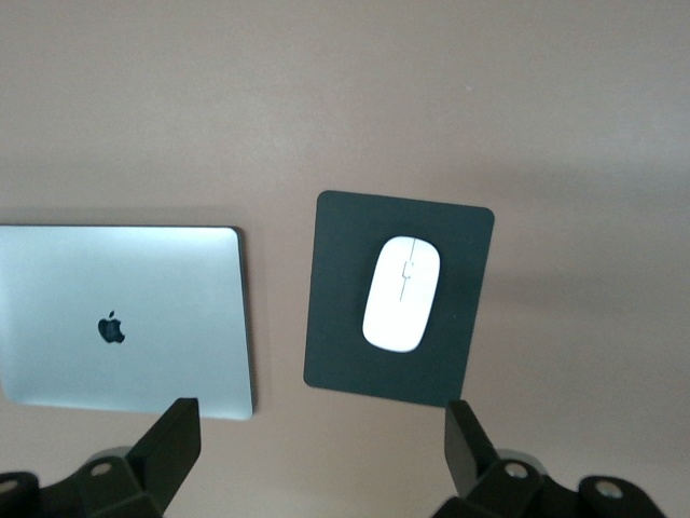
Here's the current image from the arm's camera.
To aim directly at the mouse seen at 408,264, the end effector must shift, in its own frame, up.
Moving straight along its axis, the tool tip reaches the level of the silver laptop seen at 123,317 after 0.28 meters.
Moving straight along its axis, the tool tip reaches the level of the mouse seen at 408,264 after 0.22 meters.
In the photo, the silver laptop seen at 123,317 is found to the left of the gripper.
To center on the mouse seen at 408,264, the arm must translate right.
